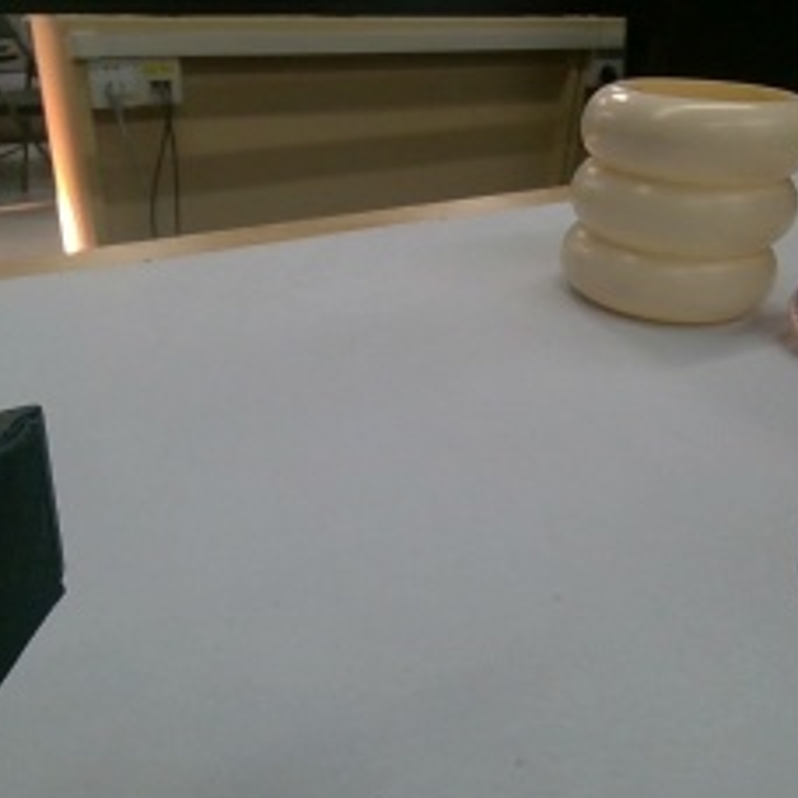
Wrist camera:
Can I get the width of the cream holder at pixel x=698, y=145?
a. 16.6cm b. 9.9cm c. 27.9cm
b.
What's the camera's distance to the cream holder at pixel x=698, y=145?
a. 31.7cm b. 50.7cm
a.
